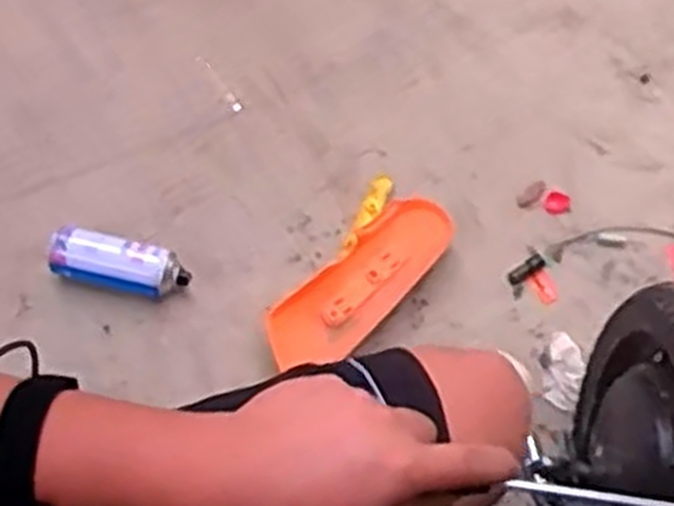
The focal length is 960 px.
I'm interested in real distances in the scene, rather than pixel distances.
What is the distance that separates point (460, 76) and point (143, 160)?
0.53 meters

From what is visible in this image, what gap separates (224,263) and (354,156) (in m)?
0.26

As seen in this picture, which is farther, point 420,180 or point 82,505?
point 420,180

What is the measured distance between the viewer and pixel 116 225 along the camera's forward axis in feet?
4.56

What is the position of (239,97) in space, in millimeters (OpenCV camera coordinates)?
(-152, -241, 1481)

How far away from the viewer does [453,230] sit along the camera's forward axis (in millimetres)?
1353

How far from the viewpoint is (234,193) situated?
55.44 inches

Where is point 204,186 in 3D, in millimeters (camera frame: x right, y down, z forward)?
(-196, -99, 1416)

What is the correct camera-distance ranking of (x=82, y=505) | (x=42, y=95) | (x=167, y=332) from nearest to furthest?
(x=82, y=505), (x=167, y=332), (x=42, y=95)

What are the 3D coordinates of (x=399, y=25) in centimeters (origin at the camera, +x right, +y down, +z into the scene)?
(10.5, -38.4, 161.4)

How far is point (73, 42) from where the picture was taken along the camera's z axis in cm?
149.8

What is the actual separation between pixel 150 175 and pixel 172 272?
0.637ft

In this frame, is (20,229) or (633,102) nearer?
(20,229)

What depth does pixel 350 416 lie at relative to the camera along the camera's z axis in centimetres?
48.4

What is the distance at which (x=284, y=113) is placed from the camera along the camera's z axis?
1.48 metres

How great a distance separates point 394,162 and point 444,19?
340 millimetres

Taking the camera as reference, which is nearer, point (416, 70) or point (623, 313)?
point (623, 313)

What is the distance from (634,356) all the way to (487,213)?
1.300 feet

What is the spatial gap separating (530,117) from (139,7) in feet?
2.17

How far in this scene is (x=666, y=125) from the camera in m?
1.51

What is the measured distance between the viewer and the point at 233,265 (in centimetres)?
136.6

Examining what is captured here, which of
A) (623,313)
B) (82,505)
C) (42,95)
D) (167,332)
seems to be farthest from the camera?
(42,95)

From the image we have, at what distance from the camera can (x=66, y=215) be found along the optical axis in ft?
4.57
